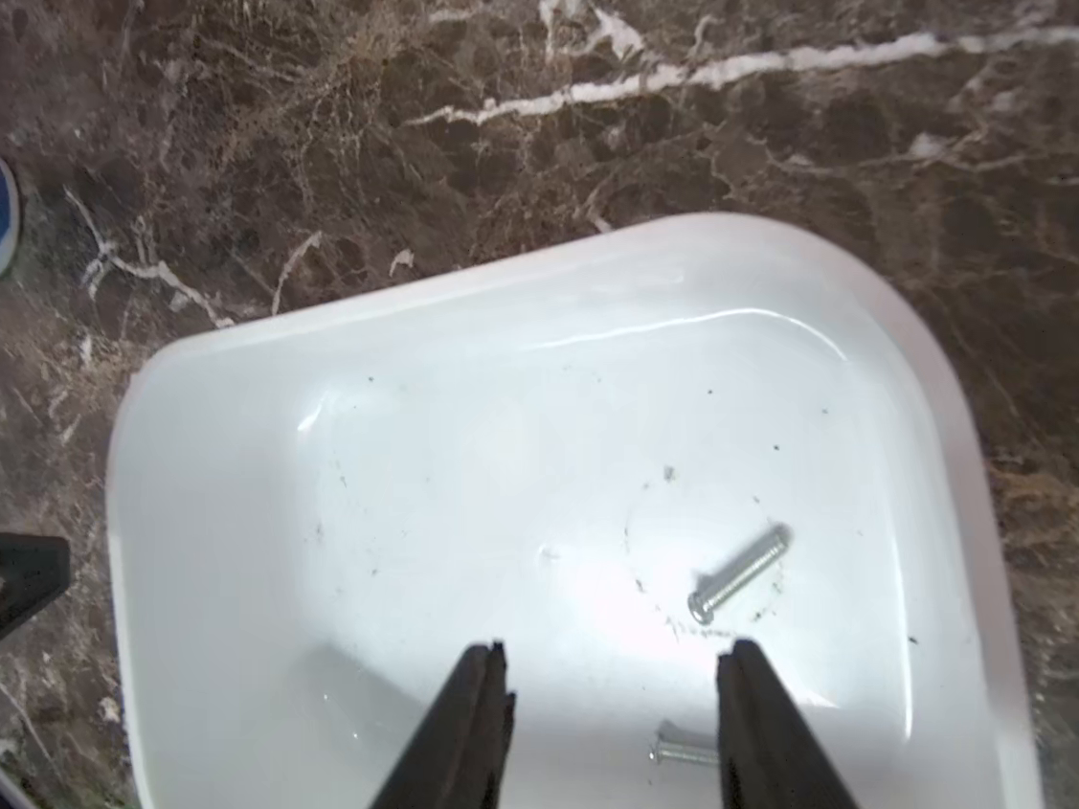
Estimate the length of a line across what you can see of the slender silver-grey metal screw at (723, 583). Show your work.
Actual size ≈ 3.8 cm
Edges: (691, 614), (784, 526)
Size in pixels = √((784 - 691)² + (614 - 526)²) = 128 px
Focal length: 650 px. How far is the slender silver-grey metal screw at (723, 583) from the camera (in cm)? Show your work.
Depth = focal length · actual size / size in pixels = 650 · 3.8 / 128 = 19.3 cm
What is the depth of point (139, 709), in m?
0.202
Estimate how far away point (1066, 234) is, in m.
0.157
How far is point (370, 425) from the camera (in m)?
0.244
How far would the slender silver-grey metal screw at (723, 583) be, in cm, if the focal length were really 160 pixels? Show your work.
Depth = focal length · actual size / size in pixels = 160 · 3.8 / 128 = 4.8 cm
